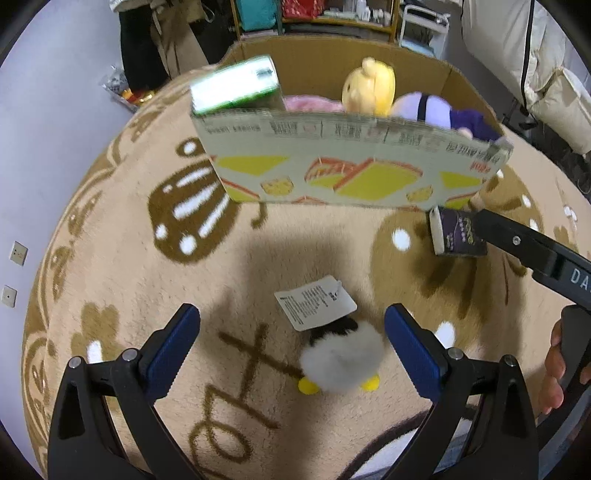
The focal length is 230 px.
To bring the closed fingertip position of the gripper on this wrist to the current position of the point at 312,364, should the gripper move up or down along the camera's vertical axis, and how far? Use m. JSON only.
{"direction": "down", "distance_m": 0.046}

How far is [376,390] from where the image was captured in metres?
0.149

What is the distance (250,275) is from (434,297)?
0.168 meters

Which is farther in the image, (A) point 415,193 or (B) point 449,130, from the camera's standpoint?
(A) point 415,193

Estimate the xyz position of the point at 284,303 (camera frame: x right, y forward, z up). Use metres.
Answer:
(-0.006, 0.159, -0.045)

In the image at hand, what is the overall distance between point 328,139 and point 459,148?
3.69 inches

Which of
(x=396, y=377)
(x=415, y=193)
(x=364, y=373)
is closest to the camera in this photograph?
(x=364, y=373)

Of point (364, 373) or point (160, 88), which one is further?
point (160, 88)

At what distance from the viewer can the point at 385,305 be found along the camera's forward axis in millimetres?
177

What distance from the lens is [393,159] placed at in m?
0.142

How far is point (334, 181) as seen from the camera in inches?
6.95

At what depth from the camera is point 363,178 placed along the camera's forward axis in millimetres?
168

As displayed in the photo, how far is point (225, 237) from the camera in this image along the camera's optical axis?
0.673 feet

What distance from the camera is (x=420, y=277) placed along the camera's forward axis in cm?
18.3

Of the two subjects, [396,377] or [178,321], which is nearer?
[178,321]

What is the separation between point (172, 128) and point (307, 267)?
10.68 inches

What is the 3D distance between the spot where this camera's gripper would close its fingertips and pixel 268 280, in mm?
61

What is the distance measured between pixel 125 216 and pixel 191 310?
0.652 ft

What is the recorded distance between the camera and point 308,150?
5.65 inches

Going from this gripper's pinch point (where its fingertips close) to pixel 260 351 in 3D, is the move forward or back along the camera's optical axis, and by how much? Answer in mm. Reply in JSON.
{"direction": "forward", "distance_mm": 35}

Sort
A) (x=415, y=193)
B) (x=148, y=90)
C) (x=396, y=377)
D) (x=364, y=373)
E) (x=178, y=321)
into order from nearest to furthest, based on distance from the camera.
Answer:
(x=178, y=321) < (x=364, y=373) < (x=396, y=377) < (x=415, y=193) < (x=148, y=90)

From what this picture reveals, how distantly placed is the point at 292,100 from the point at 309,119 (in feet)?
0.201

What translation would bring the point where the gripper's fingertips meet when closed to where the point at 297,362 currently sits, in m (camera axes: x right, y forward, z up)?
(0.004, 0.029, -0.060)

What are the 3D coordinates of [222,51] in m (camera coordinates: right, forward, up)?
(-0.341, 0.782, 0.921)

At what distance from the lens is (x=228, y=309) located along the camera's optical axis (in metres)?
0.179

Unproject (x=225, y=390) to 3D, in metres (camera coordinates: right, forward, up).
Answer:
(-0.054, 0.151, -0.122)

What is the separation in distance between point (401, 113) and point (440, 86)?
0.128m
